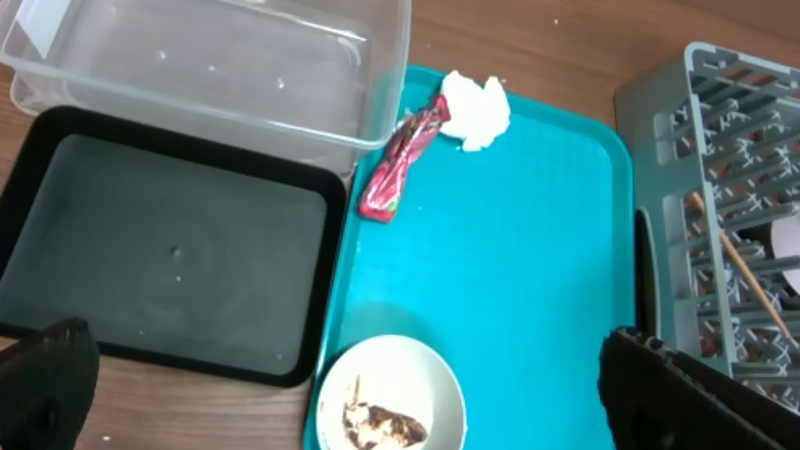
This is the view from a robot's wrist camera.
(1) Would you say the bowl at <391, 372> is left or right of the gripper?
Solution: Right.
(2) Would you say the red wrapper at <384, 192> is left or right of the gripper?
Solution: Right.
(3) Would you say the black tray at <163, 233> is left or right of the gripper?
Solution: Left.
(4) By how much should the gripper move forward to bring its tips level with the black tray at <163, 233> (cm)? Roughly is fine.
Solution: 31 cm.
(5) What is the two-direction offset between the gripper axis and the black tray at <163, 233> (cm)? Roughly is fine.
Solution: Left 16 cm; down 19 cm.
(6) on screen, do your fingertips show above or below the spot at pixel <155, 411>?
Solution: Above.
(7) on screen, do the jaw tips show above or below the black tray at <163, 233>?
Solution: Below.
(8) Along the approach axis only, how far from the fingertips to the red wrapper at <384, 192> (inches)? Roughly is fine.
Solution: 14 in.
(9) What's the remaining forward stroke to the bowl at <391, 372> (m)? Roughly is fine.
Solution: 0.25 m.
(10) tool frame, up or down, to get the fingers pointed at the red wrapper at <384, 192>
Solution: Down.
